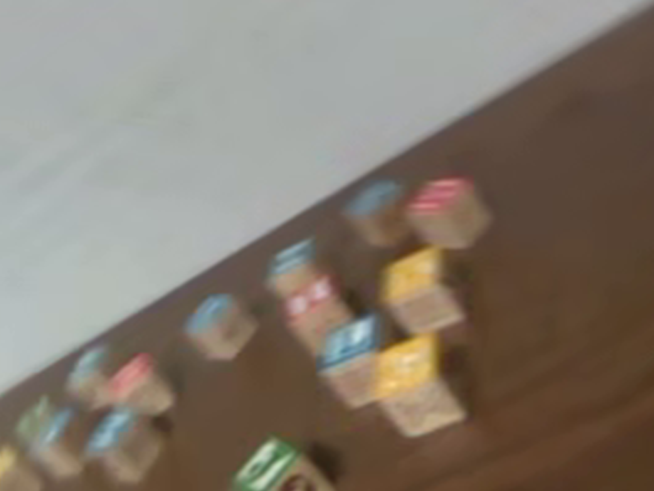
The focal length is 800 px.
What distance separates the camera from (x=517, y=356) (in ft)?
1.216

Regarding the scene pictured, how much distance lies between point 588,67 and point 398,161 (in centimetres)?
14.8

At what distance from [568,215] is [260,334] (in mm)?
209

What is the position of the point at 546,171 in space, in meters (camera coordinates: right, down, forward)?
(0.129, -0.044, 0.475)

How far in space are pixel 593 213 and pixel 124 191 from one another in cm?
36.7

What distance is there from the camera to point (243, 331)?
52.8 cm

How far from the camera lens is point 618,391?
1.056 feet

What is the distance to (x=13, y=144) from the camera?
61.0cm

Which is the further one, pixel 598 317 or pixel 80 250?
pixel 80 250

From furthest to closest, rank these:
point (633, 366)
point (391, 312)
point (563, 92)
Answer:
1. point (563, 92)
2. point (391, 312)
3. point (633, 366)

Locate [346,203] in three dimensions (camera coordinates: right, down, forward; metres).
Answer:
(0.015, -0.031, 0.602)

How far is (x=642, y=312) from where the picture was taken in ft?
1.141

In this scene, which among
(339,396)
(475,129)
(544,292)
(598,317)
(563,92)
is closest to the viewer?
(598,317)

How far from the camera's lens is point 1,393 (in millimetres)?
725

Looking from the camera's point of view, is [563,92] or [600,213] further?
[563,92]

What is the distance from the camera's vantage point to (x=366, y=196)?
20.48 inches

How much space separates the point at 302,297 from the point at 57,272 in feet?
0.962

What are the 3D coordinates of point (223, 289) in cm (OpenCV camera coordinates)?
(-7.9, 3.4, 60.9)

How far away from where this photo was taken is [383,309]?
0.461m

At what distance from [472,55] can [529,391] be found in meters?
0.306

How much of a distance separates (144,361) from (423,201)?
0.210 m

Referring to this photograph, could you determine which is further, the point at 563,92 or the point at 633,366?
the point at 563,92

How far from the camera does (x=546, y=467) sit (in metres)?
0.313
